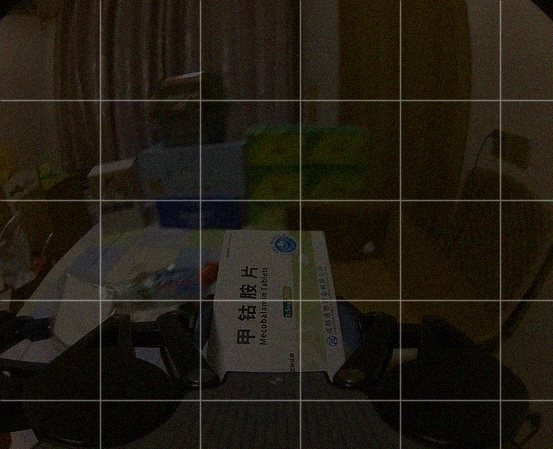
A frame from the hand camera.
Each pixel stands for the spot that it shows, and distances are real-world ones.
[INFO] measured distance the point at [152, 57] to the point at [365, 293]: 169 centimetres
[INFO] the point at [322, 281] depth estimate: 14 centimetres
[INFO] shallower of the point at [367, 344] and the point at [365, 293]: the point at [367, 344]
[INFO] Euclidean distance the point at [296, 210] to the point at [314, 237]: 31 centimetres
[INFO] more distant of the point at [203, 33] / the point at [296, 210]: the point at [203, 33]
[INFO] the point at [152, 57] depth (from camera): 117 centimetres
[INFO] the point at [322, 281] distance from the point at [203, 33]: 168 centimetres
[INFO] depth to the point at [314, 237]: 16 centimetres
